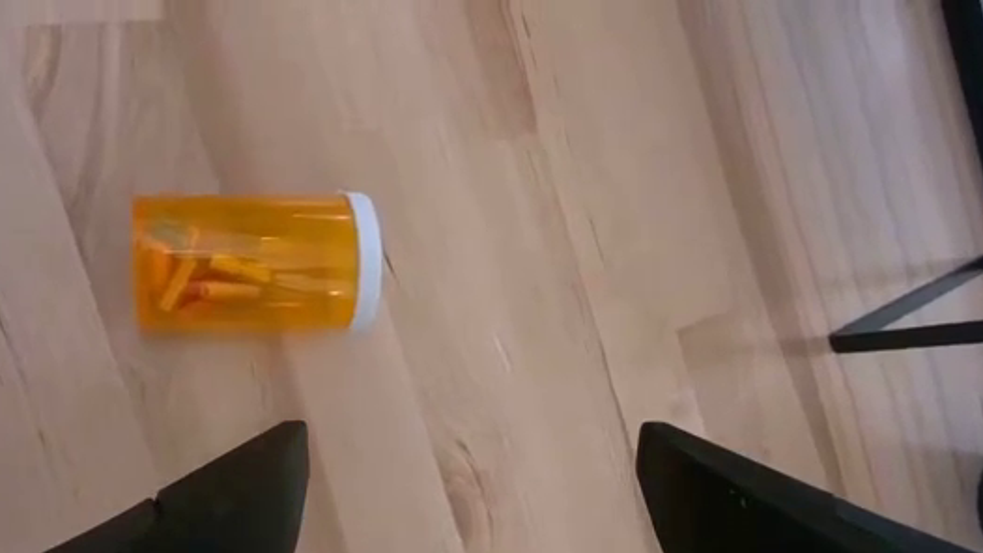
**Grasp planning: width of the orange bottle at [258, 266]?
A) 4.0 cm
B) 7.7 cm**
A

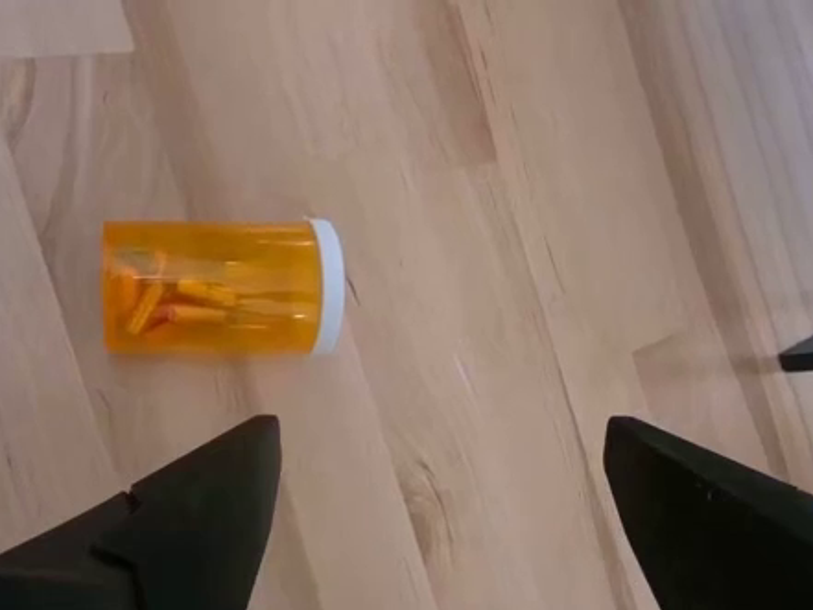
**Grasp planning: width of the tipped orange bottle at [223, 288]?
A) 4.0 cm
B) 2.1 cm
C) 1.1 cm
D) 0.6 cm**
A

